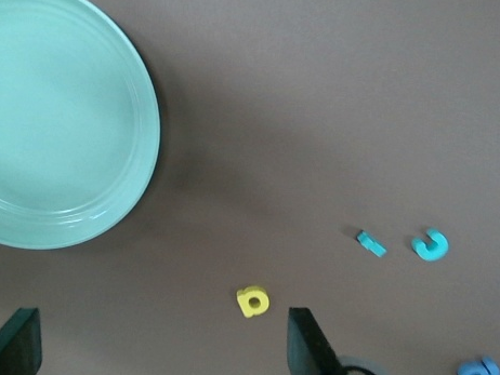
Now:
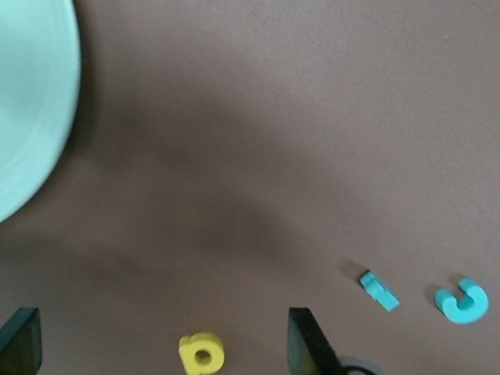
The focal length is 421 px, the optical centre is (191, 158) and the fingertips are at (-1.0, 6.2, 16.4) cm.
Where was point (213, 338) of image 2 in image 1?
[260, 288]
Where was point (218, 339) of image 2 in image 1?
[263, 289]
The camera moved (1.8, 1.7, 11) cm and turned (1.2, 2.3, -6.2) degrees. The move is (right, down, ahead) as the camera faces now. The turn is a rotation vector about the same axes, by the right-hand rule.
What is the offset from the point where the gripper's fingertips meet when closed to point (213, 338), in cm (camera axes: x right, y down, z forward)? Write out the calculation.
In image 1: (260, 288)
Lens distortion: small
With the camera's turn undone = (260, 288) rotated by (-1.2, -2.3, 6.2) degrees = (228, 303)
Parallax in y = 303 - 338 = -35 px
Pixels from centre = 303 - 158 = 145 px
Depth = (focal length * move down - pixels from centre * move ahead) / parallax = (421 * 1.7 - 145 * 11) / (-35) = (715.7 - 1595) / (-35) = -879.3 / (-35) = 25.1 cm
Right of the camera = (x - centre x) * depth / focal length = (213 - 191) * 25.1 / 421 = 1.3 cm
Down from the camera = (y - centre y) * depth / focal length = (338 - 158) * 25.1 / 421 = 10.7 cm
Offset = (right, down, depth) - fingertips = (1.3, 10.7, 25.1) - (-1.0, 6.2, 16.4) = (2.3, 4.5, 8.7) cm
Between the fingers? no
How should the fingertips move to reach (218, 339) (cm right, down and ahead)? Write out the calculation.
In image 1: (263, 289)
Lens distortion: small
With the camera's turn undone = (263, 289) rotated by (-1.2, -2.3, 6.2) degrees = (231, 304)
Parallax in y = 304 - 339 = -35 px
Pixels from centre = 304 - 158 = 146 px
Depth = (focal length * move down - pixels from centre * move ahead) / parallax = (421 * 1.7 - 146 * 11) / (-35) = (715.7 - 1606) / (-35) = -890.3 / (-35) = 25.4 cm
Right of the camera = (x - centre x) * depth / focal length = (218 - 191) * 25.4 / 421 = 1.6 cm
Down from the camera = (y - centre y) * depth / focal length = (339 - 158) * 25.4 / 421 = 10.9 cm
Offset = (right, down, depth) - fingertips = (1.6, 10.9, 25.4) - (-1.0, 6.2, 16.4) = (2.6, 4.7, 9.0) cm
Between the fingers? no
